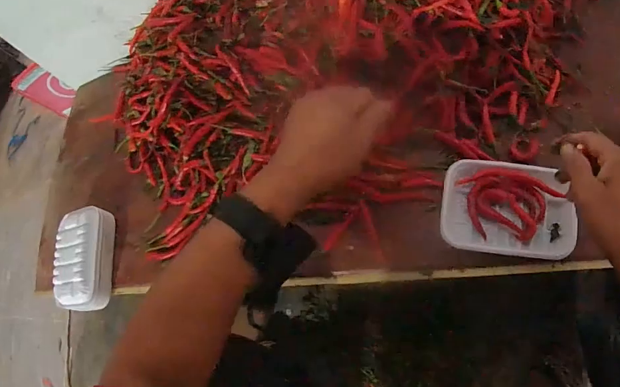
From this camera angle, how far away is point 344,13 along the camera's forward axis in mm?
425

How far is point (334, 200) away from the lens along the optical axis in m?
0.42

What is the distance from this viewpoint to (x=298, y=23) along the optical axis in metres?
0.45

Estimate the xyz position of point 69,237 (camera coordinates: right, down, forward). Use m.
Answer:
(-0.334, 0.043, 0.490)

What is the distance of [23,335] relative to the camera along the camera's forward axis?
3.165 ft

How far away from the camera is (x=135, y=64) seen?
0.54 metres

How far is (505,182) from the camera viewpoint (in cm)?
37.0

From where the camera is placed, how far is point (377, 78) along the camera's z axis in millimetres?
413

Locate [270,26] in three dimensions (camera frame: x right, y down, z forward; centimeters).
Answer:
(-5.5, -20.2, 46.3)

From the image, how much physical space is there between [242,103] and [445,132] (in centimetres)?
24.5

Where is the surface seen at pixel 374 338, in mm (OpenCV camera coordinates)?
(104, 241, 644)

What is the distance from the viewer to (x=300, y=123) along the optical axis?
333 millimetres

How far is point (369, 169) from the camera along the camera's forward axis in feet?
1.36
